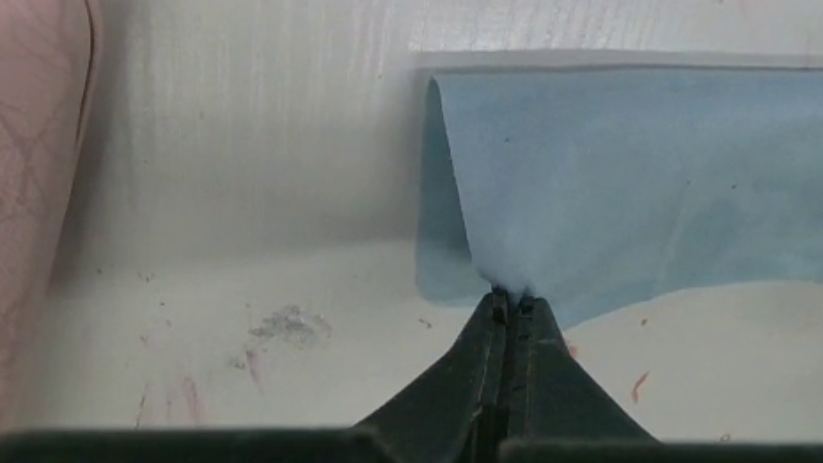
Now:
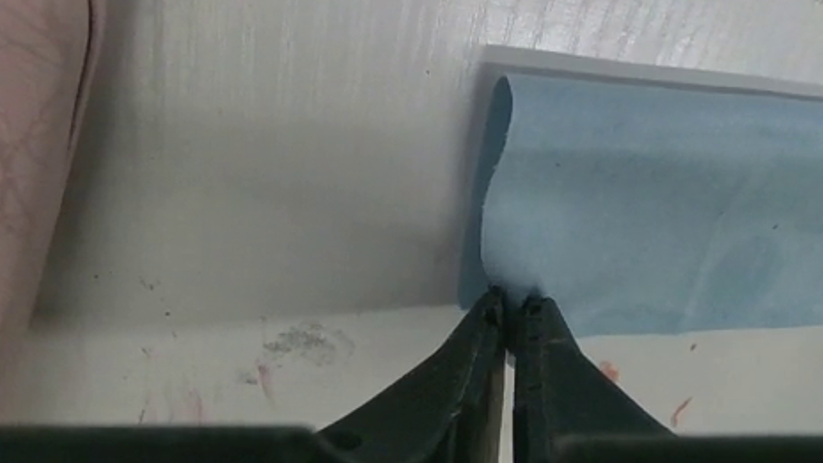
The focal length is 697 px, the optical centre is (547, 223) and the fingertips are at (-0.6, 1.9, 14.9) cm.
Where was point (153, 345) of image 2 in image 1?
[150, 333]
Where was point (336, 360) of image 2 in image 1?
[315, 344]
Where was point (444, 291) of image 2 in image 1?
[407, 275]
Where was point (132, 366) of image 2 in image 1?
[132, 354]
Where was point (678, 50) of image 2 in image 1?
[597, 48]
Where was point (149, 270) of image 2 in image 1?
[146, 262]
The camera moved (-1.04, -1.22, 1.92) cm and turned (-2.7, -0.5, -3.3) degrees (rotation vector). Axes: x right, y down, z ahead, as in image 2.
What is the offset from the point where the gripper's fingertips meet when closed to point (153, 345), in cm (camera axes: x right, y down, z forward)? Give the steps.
In image 1: (150, 333)
Lens distortion: small
With the camera's turn undone = (150, 333) rotated by (2.7, 0.5, 3.3) degrees = (156, 277)
Shift in y = 277 - 345 = -68 px
Pixels from centre = 277 - 223 = 54 px
Depth = (focal length * move down - pixels from centre * move ahead) / shift = (697 * (-1.22) - 54 * 1.92) / (-68) = (-850.34 - 103.68) / (-68) = -954.02 / (-68) = 14.0 cm
Right of the camera = (x - centre x) * depth / focal length = (153 - 547) * 14.0 / 697 = -7.9 cm
Down from the camera = (y - centre y) * depth / focal length = (345 - 223) * 14.0 / 697 = 2.5 cm
Offset = (right, down, depth) - fingertips = (-7.9, 2.5, 14.0) - (-0.6, 1.9, 14.9) = (-7.3, 0.6, -0.9) cm
Would the fingertips close on that exact spot? no
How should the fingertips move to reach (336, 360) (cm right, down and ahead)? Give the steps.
In image 1: (315, 344)
Lens distortion: small
With the camera's turn undone = (315, 344) rotated by (2.7, 0.5, 3.3) degrees = (318, 297)
Shift in y = 297 - 360 = -63 px
Pixels from centre = 297 - 223 = 74 px
Depth = (focal length * move down - pixels from centre * move ahead) / shift = (697 * (-1.22) - 74 * 1.92) / (-63) = (-850.34 - 142.08) / (-63) = -992.42 / (-63) = 15.8 cm
Right of the camera = (x - centre x) * depth / focal length = (336 - 547) * 15.8 / 697 = -4.8 cm
Down from the camera = (y - centre y) * depth / focal length = (360 - 223) * 15.8 / 697 = 3.1 cm
Offset = (right, down, depth) - fingertips = (-4.8, 3.1, 15.8) - (-0.6, 1.9, 14.9) = (-4.2, 1.2, 0.9) cm
Would the fingertips close on that exact spot? maybe
